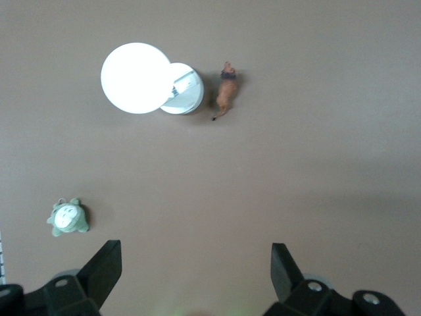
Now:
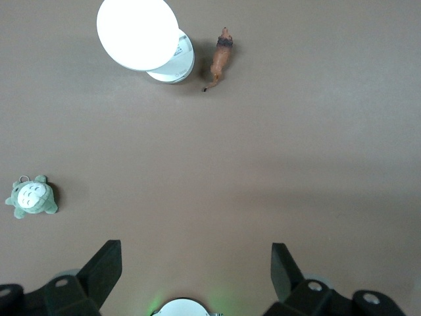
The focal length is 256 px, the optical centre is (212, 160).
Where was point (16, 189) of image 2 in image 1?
[55, 211]
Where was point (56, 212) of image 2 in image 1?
[87, 231]
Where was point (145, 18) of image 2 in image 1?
[142, 68]
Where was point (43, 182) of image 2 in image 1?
[76, 205]
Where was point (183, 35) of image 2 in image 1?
[191, 70]
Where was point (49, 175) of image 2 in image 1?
[81, 198]
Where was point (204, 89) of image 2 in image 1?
[213, 119]
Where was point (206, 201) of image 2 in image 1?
[219, 225]
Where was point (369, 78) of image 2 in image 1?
[386, 99]
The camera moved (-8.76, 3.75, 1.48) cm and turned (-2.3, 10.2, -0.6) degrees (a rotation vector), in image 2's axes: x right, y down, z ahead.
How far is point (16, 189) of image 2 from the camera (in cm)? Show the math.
Same point in image 1: (55, 211)
Lens distortion: small
Without the rotation = (55, 211) rotated by (2.3, -10.2, 0.6) degrees = (-15, 205)
Disparity in x = -15 - 16 = -31 px
Pixels from centre = -15 - 212 = -227 px
Depth = (focal length * move right - pixels from centre * move ahead) / disparity = (256 * (-8.76) - (-227) * 1.48) / (-31) = (-2242.56 - (-335.96)) / (-31) = -1906.6 / (-31) = 61.5 cm
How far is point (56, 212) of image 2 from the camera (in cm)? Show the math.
Same point in image 1: (87, 231)
Lens distortion: small
Without the rotation = (87, 231) rotated by (2.3, -10.2, 0.6) degrees = (26, 226)
Disparity in x = 26 - 56 = -30 px
Pixels from centre = 26 - 212 = -186 px
Depth = (focal length * move right - pixels from centre * move ahead) / disparity = (256 * (-8.76) - (-186) * 1.48) / (-30) = (-2242.56 - (-275.28)) / (-30) = -1967.28 / (-30) = 65.6 cm
